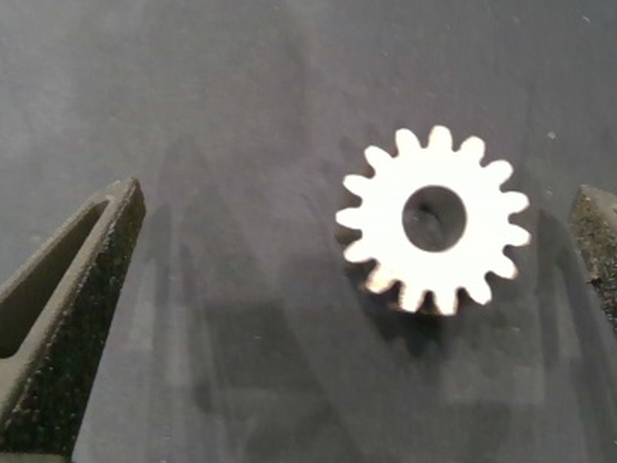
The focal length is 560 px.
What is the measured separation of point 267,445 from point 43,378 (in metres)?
0.079

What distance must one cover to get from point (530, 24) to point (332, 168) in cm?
7.1

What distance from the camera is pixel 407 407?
14.5cm

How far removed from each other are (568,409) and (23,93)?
0.562 feet

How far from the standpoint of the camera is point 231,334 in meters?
0.148

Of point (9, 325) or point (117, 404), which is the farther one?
point (117, 404)

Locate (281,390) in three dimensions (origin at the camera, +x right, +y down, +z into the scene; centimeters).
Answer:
(-0.7, 4.1, 14.6)

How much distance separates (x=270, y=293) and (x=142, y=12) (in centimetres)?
8.8

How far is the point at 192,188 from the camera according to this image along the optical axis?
0.152m

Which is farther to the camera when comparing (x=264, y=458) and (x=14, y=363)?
(x=264, y=458)

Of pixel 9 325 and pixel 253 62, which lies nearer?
pixel 9 325

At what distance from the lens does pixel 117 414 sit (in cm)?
14.5

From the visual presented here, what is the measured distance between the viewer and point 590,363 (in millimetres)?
146

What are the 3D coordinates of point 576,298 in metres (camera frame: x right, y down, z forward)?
(0.072, 0.018, 0.148)

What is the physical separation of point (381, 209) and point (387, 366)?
1.75 inches

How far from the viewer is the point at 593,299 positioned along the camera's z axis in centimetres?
14.8

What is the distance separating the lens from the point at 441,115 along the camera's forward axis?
15.4cm

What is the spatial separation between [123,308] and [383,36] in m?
0.104

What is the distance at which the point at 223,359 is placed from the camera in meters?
0.147

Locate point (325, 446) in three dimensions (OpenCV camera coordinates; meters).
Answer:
(0.004, 0.055, 0.144)

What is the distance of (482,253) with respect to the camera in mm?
127
